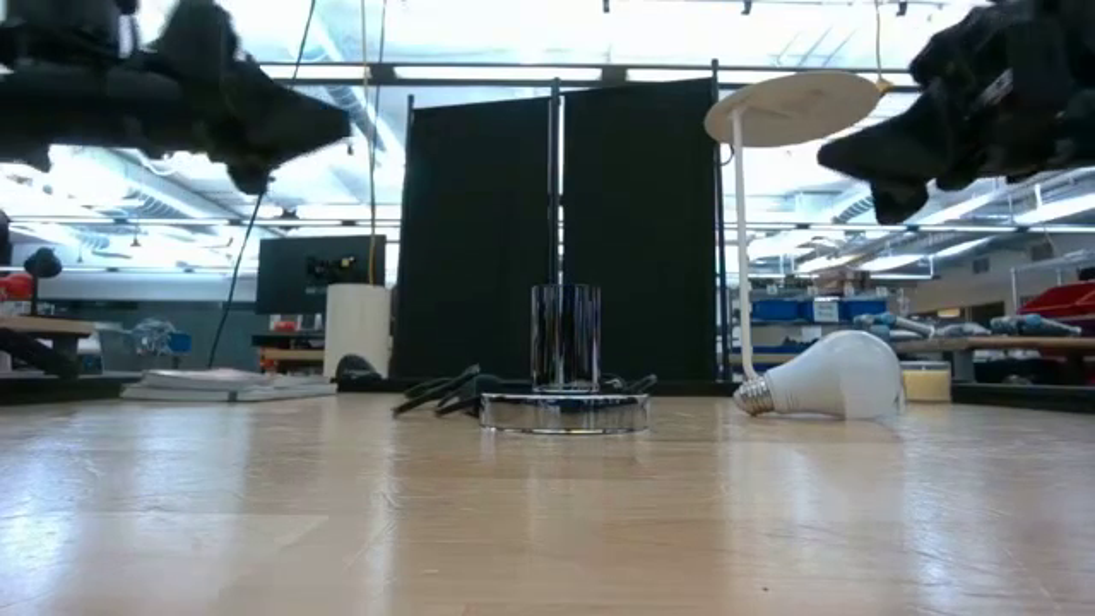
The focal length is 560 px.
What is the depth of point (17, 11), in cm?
38.7
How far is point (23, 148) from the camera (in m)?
0.366
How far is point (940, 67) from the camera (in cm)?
40.6
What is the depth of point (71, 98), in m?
0.369
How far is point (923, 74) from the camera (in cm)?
42.4
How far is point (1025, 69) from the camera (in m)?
0.306
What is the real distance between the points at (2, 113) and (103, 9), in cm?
9.8
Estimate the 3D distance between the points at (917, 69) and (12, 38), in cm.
65.0
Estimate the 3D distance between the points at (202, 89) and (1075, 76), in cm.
57.9
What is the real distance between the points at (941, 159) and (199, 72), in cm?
46.9
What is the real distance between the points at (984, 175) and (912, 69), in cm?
10.3
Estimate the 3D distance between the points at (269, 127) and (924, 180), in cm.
48.8
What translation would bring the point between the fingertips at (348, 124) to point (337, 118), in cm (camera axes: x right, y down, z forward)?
-0.1, 0.2, -1.9
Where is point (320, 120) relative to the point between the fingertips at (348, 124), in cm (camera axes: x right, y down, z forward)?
-1.1, 0.6, -2.7
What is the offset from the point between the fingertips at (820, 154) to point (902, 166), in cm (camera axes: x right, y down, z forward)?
4.5, 1.5, -2.4
